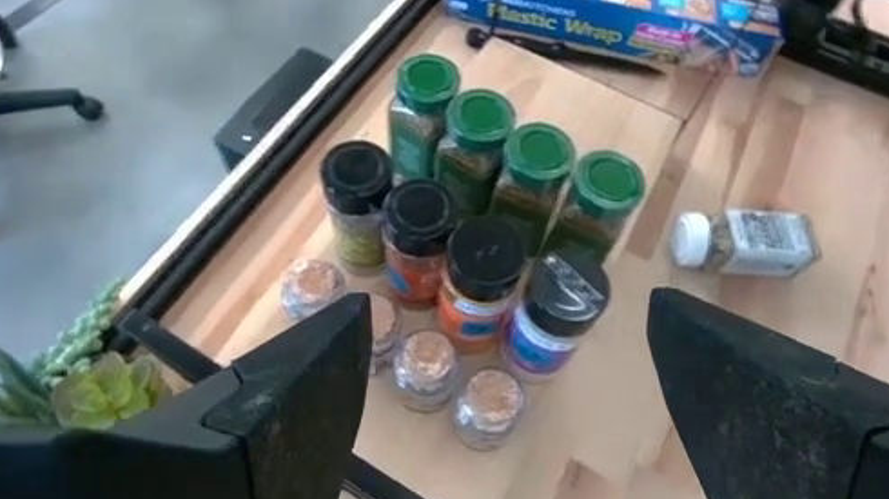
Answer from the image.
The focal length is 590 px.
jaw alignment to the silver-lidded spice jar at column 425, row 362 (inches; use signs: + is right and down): [-1, +6]
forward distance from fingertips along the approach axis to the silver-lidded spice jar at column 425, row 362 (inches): 8
